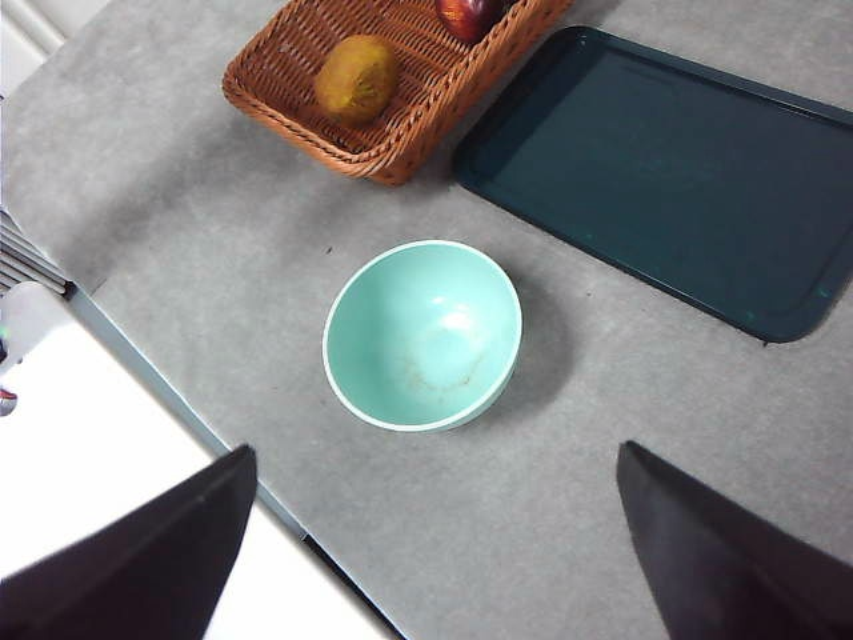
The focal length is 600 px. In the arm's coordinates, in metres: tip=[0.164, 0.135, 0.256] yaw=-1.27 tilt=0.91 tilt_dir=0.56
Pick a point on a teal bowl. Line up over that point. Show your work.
Teal bowl: at (424, 335)
Where the gripper would land: (572, 579)
Gap right in the image ≈ -0.080 m
Gap up in the image ≈ 0.150 m
Image right, in the arm's axes = (cos(yaw), sin(yaw)) = (cos(-1.27), sin(-1.27)) = (0.296, -0.955)
Image up, in the arm's axes = (-sin(yaw), cos(yaw)) = (0.955, 0.296)
Move = gap right · image right + gap up · image up = -0.080 · (0.296, -0.955) + 0.150 · (0.955, 0.296) = (0.120, 0.121) m
Target = tip + move = (0.164, 0.135) + (0.120, 0.121) = (0.284, 0.256) m
Length of the move = √(0.120² + 0.121²) = 0.170 m
Lined up already (within 0.02 m)? 0.170 ≥ 0.02, so no
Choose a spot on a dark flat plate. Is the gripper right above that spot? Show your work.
Dark flat plate: at (667, 166)
Where the gripper would land: (572, 579)
Gap right in the image ≈ 0.089 m
Gap up in the image ≈ 0.251 m
Image right, in the arm's axes = (cos(yaw), sin(yaw)) = (cos(-1.27), sin(-1.27)) = (0.296, -0.955)
Image up, in the arm's axes = (-sin(yaw), cos(yaw)) = (0.955, 0.296)
Move = gap right · image right + gap up · image up = 0.089 · (0.296, -0.955) + 0.251 · (0.955, 0.296) = (0.266, -0.011) m
Target = tip + move = (0.164, 0.135) + (0.266, -0.011) = (0.430, 0.124) m
Length of the move = √(0.266² + (-0.011)²) = 0.266 m
Lined up (within 0.02 m)? 0.266 ≥ 0.02, so no
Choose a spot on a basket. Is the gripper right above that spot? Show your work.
Basket: at (388, 80)
Where the gripper would land: (572, 579)
Gap right in the image ≈ -0.097 m
Gap up in the image ≈ 0.347 m
Image right, in the arm's axes = (cos(yaw), sin(yaw)) = (cos(-1.27), sin(-1.27)) = (0.296, -0.955)
Image up, in the arm's axes = (-sin(yaw), cos(yaw)) = (0.955, 0.296)
Move = gap right · image right + gap up · image up = -0.097 · (0.296, -0.955) + 0.347 · (0.955, 0.296) = (0.303, 0.195) m
Target = tip + move = (0.164, 0.135) + (0.303, 0.195) = (0.467, 0.330) m
Length of the move = √(0.303² + 0.195²) = 0.360 m
Lined up (within 0.02 m)? 0.360 ≥ 0.02, so no
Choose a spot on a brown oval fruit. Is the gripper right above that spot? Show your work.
Brown oval fruit: at (356, 79)
Where the gripper would land: (572, 579)
Gap right in the image ≈ -0.116 m
Gap up in the image ≈ 0.339 m
Image right, in the arm's axes = (cos(yaw), sin(yaw)) = (cos(-1.27), sin(-1.27)) = (0.296, -0.955)
Image up, in the arm's axes = (-sin(yaw), cos(yaw)) = (0.955, 0.296)
Move = gap right · image right + gap up · image up = -0.116 · (0.296, -0.955) + 0.339 · (0.955, 0.296) = (0.289, 0.211) m
Target = tip + move = (0.164, 0.135) + (0.289, 0.211) = (0.453, 0.346) m
Length of the move = √(0.289² + 0.211²) = 0.358 m
Lined up (within 0.02 m)? 0.358 ≥ 0.02, so no
